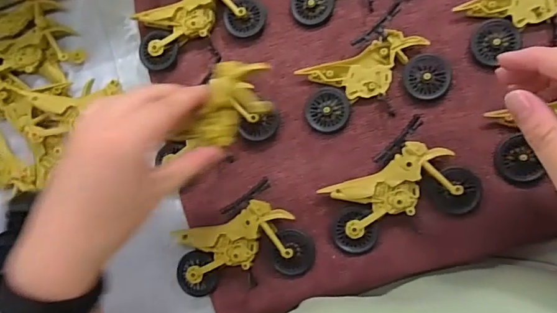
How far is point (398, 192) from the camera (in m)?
0.341
